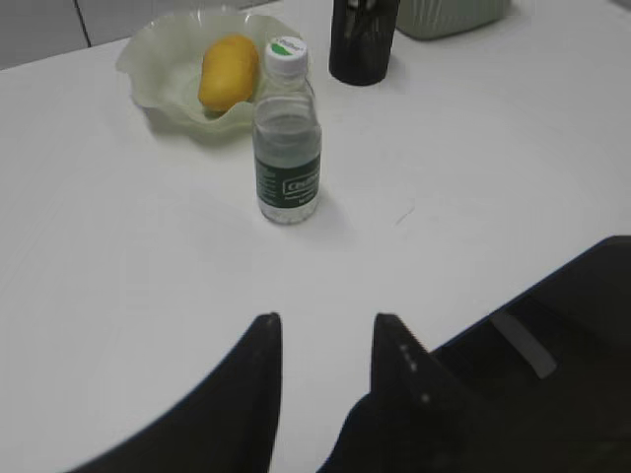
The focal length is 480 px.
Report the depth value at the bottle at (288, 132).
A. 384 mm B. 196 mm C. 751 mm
A.
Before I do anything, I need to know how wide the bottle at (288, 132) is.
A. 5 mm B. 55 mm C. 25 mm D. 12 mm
B.
